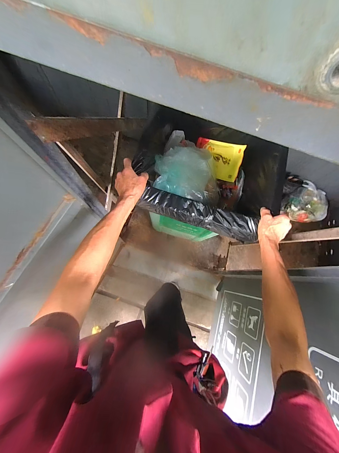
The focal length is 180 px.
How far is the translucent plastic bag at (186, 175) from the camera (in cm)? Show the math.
Opposite edges: (153, 183), (216, 183)
True size ≈ 24.0 cm
Apparent size = 216 - 153 = 63 px
Depth = focal length · true size / apparent size = 180 · 24.0 / 63 = 68.6 cm
